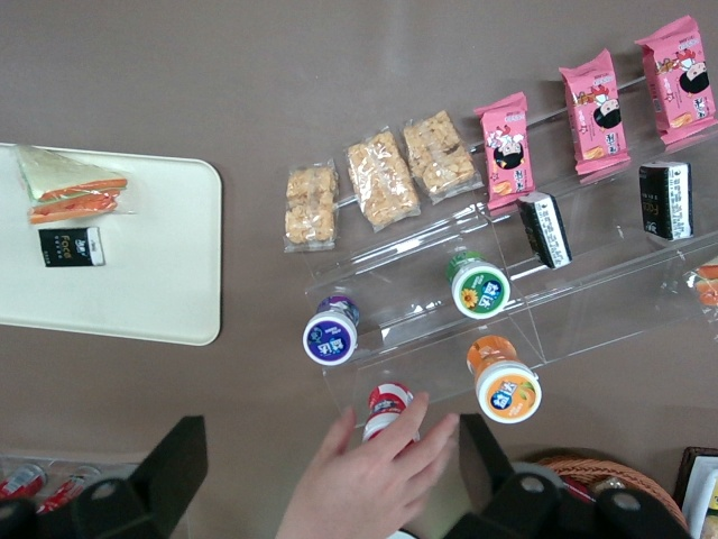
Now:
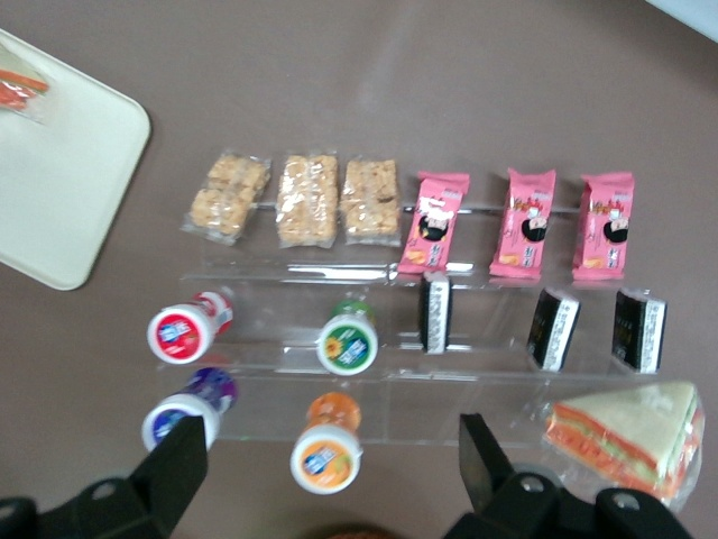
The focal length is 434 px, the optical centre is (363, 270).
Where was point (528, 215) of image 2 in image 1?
[597, 103]
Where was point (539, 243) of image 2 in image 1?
[617, 125]
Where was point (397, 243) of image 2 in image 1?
[479, 183]
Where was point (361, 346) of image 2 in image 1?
[494, 286]
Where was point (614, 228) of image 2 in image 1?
[691, 77]
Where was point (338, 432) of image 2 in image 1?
[508, 366]
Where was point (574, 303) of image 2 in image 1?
[683, 165]
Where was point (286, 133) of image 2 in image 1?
[336, 129]
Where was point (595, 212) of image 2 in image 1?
[665, 70]
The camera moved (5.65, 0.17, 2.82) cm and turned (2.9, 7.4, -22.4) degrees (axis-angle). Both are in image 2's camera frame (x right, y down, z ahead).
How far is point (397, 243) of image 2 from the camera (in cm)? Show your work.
Match in image 1: (479, 183)
Lens distortion: small
With the camera's turn undone = (479, 183) rotated by (-2.9, -7.4, 22.4) degrees = (441, 246)
Parallax in x = 441 - 397 = 44 px
Pixels from centre = 441 - 363 = 78 px
Depth = (focal length * move right - pixels from centre * move ahead) / parallax = (434 * 5.65 - 78 * 2.82) / 44 = (2452.1 - 219.96) / 44 = 2232.14 / 44 = 50.7 cm
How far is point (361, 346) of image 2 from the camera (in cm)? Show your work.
Match in image 1: (494, 286)
Lens distortion: small
With the camera's turn undone = (494, 286) rotated by (-2.9, -7.4, 22.4) degrees = (417, 344)
Parallax in x = 417 - 361 = 56 px
Pixels from centre = 417 - 363 = 54 px
Depth = (focal length * move right - pixels from centre * move ahead) / parallax = (434 * 5.65 - 54 * 2.82) / 56 = (2452.1 - 152.28) / 56 = 2299.82 / 56 = 41.1 cm
